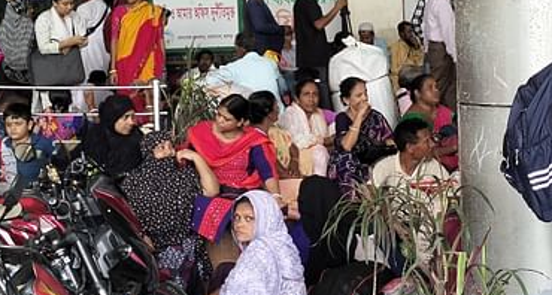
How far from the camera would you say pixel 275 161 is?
6679 mm

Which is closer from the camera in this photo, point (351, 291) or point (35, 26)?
point (351, 291)

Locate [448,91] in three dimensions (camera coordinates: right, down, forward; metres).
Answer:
(1.52, -0.49, 9.64)

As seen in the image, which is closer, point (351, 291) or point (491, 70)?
point (491, 70)

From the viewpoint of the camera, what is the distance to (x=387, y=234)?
5.32 meters

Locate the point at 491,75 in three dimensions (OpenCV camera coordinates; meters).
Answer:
(0.94, -0.31, 4.77)

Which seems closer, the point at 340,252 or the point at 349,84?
the point at 340,252

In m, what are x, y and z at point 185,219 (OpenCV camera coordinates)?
(-0.52, 0.41, 6.37)

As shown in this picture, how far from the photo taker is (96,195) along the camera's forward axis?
500 centimetres

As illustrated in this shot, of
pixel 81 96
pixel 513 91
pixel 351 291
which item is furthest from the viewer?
pixel 81 96

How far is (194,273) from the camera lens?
6.33m

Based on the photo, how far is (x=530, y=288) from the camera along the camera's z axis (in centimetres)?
466

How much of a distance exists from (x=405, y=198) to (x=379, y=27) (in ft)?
22.2

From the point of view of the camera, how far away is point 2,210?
4.62 metres

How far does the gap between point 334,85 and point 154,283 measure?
4.13m

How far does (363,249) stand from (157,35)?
4149 millimetres

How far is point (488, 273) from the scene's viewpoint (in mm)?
4667

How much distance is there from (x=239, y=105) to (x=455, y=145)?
161 cm

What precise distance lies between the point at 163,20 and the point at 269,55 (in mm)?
968

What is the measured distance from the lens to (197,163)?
6311 millimetres

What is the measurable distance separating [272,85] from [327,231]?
318 cm

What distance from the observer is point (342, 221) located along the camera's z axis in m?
6.22

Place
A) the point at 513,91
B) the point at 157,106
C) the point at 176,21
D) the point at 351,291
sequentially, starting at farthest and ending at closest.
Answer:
the point at 176,21 → the point at 157,106 → the point at 351,291 → the point at 513,91
